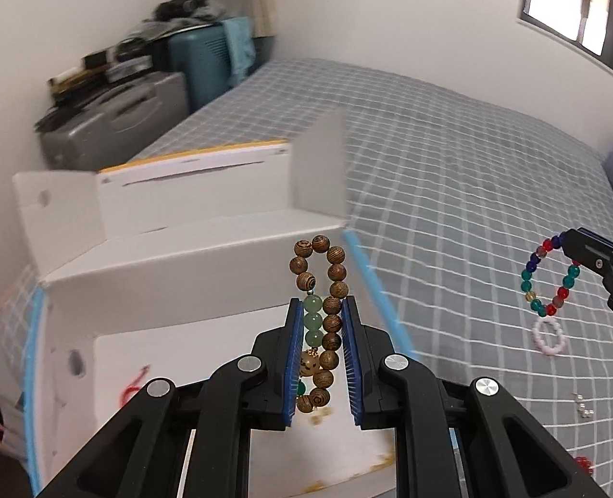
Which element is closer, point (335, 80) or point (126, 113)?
point (126, 113)

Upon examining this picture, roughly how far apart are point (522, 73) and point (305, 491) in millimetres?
1336

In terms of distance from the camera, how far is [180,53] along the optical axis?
71.7 centimetres

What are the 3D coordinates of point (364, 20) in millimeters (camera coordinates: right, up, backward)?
(212, 872, -868)

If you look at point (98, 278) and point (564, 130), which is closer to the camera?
point (98, 278)

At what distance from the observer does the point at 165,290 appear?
0.280 m

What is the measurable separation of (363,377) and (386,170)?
595 mm

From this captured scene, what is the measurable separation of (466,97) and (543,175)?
0.446m

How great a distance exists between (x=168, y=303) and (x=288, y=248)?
146 mm

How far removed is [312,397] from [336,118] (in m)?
0.259

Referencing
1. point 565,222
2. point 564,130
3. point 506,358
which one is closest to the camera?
point 506,358

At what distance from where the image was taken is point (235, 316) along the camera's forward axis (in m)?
0.345

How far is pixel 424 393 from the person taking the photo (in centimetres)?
6.2

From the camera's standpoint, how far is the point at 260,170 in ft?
1.560

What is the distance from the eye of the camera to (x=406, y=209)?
512mm

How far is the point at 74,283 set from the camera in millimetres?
230

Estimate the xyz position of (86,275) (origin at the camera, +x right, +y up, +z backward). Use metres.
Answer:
(-0.216, -0.027, -0.230)

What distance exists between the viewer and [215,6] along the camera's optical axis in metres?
0.747

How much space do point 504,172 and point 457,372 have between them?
1.979ft

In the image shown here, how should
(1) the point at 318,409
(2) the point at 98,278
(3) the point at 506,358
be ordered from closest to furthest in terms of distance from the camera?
(2) the point at 98,278 → (1) the point at 318,409 → (3) the point at 506,358

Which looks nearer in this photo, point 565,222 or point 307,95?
point 565,222

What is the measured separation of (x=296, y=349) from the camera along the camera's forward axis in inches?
3.47

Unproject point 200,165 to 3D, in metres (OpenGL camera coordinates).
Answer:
(-0.172, 0.133, -0.444)
